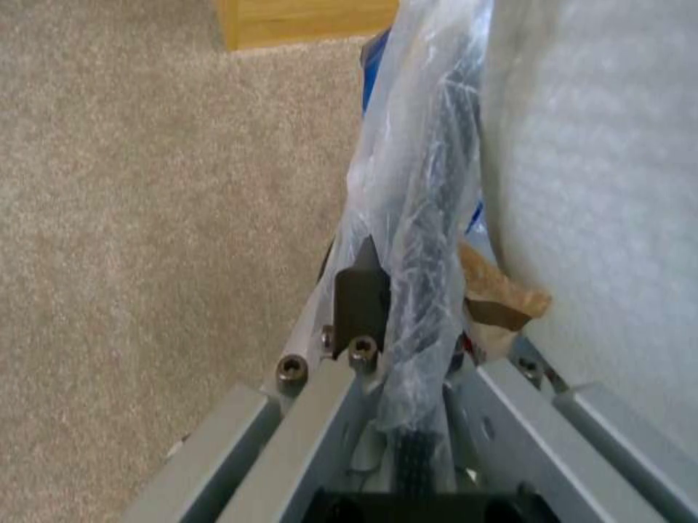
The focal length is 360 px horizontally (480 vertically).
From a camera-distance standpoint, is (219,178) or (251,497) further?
(219,178)

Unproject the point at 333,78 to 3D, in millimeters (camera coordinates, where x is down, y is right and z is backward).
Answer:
(-223, -22, -567)

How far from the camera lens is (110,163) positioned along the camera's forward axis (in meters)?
0.431

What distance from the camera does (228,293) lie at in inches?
17.50

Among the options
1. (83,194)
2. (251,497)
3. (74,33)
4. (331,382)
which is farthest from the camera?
(74,33)

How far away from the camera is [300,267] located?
0.482 m

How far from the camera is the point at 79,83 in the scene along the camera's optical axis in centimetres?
44.4

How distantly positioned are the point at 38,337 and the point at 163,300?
12.1cm

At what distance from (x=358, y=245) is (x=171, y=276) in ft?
1.174

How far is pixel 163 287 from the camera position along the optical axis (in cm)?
41.6

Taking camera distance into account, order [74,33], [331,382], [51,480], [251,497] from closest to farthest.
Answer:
[251,497] → [331,382] → [51,480] → [74,33]

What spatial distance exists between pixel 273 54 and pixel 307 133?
0.109 meters

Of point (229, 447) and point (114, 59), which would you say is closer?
point (229, 447)

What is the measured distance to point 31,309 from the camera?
37.0 cm

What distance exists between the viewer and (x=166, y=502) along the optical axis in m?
0.062

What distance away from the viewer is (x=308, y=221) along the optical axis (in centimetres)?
50.0

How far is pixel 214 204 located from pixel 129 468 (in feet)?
0.805

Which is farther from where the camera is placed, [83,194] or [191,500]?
[83,194]

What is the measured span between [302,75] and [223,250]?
9.62 inches

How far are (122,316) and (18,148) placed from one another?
7.57 inches

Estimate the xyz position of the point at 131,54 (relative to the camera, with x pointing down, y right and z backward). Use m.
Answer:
(-0.212, -0.291, -0.474)

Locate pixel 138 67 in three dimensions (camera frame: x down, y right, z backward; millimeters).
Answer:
(-198, -281, -473)

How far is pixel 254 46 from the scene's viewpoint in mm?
533
